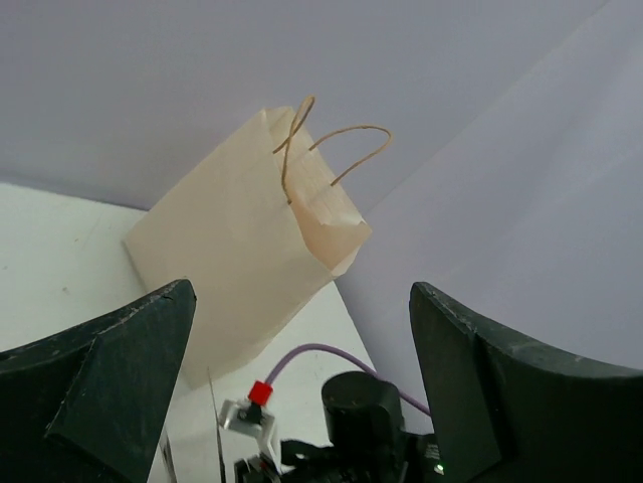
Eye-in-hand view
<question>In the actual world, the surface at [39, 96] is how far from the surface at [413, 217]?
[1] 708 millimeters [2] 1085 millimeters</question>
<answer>[1] 708 millimeters</answer>
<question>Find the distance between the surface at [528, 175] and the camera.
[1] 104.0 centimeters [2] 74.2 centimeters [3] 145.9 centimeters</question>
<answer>[2] 74.2 centimeters</answer>
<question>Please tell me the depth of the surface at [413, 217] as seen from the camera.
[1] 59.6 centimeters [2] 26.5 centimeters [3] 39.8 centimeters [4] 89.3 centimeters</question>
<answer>[4] 89.3 centimeters</answer>
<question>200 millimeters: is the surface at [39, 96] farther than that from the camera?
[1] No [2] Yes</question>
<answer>[2] Yes</answer>
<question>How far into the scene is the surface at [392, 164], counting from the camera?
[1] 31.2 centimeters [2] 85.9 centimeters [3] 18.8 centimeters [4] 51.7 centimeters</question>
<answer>[2] 85.9 centimeters</answer>
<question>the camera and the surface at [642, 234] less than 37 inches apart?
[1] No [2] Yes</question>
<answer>[2] Yes</answer>
